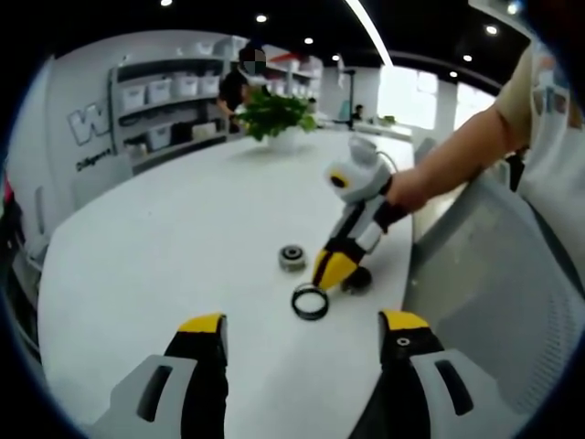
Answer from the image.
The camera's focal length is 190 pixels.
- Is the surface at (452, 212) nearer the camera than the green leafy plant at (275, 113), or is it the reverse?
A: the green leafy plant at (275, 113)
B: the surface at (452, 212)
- B: the surface at (452, 212)
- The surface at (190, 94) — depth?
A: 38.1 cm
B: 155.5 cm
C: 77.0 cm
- B: 155.5 cm
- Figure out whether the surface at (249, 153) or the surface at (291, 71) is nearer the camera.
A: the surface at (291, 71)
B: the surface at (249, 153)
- B: the surface at (249, 153)
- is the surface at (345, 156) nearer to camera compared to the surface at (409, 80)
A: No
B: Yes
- B: Yes
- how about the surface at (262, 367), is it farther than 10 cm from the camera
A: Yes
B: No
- A: Yes
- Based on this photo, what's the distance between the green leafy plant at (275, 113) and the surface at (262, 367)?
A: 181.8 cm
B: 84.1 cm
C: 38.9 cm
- B: 84.1 cm
